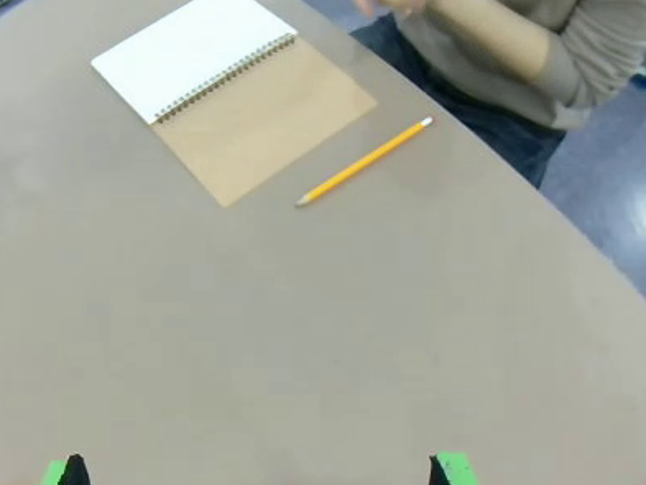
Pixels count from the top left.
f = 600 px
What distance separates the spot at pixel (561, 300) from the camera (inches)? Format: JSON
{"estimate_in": 21.2}

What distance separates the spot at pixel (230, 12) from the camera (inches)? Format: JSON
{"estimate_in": 27.8}

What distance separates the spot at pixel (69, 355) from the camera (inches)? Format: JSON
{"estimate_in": 20.0}

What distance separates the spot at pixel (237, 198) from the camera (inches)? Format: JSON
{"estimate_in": 23.0}

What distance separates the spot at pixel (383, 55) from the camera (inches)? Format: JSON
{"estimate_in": 36.2}

